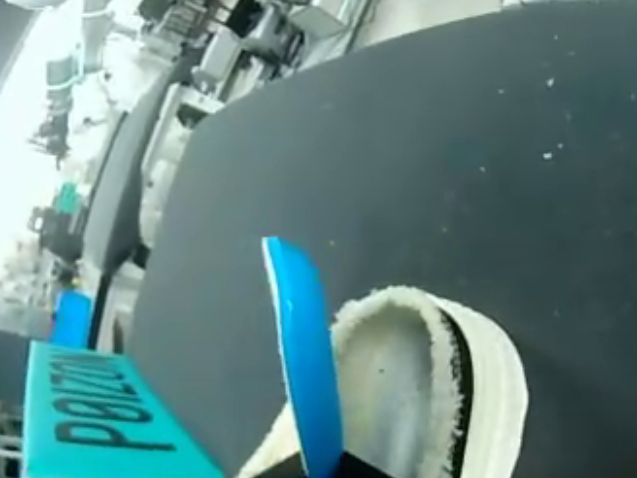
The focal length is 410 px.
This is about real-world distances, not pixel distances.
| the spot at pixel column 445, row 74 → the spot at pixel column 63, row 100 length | 52.9 inches |
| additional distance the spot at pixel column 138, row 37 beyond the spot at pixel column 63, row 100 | 85.5 inches |
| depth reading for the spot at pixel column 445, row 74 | 8.8 inches |
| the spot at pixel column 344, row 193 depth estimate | 10.4 inches |
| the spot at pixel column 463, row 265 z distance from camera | 7.0 inches |
